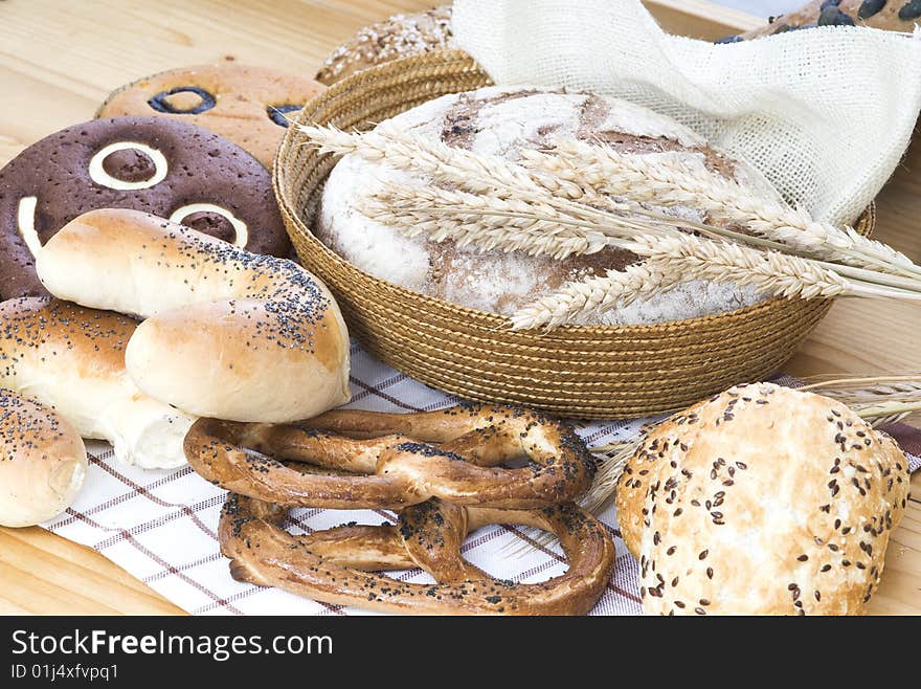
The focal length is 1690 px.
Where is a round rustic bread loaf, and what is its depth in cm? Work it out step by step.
Position in the image: (506, 140)
Edges: (320, 203), (769, 197)
Apparent size = √((769 − 320)² + (203 − 197)²) = 449 px
Real size ≈ 21.0 cm
Distance from the camera = focal length × real size ÷ apparent size = 1690 × 21.0 ÷ 449 = 79.0 cm
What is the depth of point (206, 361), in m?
0.696
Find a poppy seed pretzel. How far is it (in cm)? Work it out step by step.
Position in the image: (396, 459)
Edges: (188, 459), (593, 462)
Apparent size = √((593 − 188)² + (462 − 459)²) = 405 px
Real size ≈ 17.0 cm
Distance from the camera = focal length × real size ÷ apparent size = 1690 × 17.0 ÷ 405 = 70.9 cm
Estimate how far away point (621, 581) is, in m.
0.707
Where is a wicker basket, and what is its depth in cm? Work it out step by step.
Position in the image: (488, 336)
Edges: (274, 169), (756, 378)
Apparent size = √((756 − 274)² + (378 − 169)²) = 525 px
Real size ≈ 23.6 cm
Distance from the camera = focal length × real size ÷ apparent size = 1690 × 23.6 ÷ 525 = 76.0 cm
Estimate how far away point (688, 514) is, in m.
0.653
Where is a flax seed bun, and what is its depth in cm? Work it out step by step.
Position in the image: (761, 507)
Edges: (621, 524), (907, 488)
Apparent size = √((907 − 621)² + (524 − 488)²) = 288 px
Real size ≈ 11.1 cm
Distance from the camera = focal length × real size ÷ apparent size = 1690 × 11.1 ÷ 288 = 65.1 cm
